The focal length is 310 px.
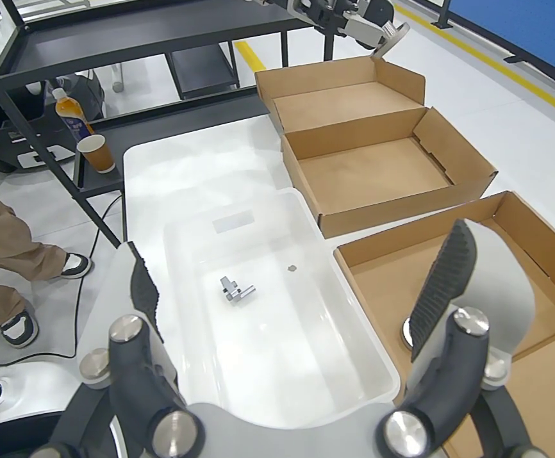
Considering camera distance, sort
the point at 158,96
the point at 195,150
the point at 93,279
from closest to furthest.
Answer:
the point at 195,150
the point at 93,279
the point at 158,96

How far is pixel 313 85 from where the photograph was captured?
74.0 centimetres

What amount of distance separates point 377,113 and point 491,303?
66.9 centimetres

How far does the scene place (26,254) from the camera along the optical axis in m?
1.017

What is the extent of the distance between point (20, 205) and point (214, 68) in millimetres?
1220

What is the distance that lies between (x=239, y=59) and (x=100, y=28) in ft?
4.799

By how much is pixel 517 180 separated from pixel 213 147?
4.565 feet

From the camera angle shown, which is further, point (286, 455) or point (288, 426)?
point (288, 426)

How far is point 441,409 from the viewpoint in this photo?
62 millimetres

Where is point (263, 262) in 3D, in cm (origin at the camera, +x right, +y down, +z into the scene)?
(-2.5, 5.3, 47.8)

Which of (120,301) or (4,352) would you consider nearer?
(120,301)

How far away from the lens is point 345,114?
672 mm

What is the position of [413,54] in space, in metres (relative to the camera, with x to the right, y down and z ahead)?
(0.961, -1.243, 2.037)

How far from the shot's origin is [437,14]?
7.910ft

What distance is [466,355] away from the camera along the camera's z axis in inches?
2.71

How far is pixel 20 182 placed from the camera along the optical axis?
150.0cm

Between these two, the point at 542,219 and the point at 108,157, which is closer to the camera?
the point at 542,219

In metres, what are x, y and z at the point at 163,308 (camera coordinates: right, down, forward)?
(-0.156, 0.108, 0.443)

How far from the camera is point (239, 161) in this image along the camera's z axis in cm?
60.7

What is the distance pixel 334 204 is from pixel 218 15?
65.7cm

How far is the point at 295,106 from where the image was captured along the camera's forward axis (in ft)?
2.326

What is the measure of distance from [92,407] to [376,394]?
0.347 m

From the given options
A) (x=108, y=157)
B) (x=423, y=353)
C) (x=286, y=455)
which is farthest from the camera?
(x=108, y=157)
